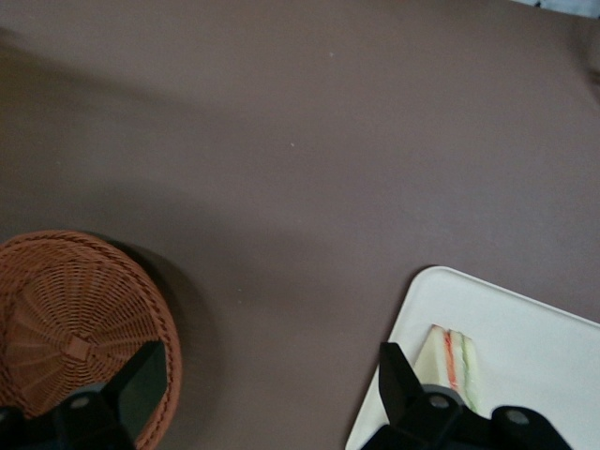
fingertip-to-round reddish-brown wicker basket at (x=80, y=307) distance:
38 cm
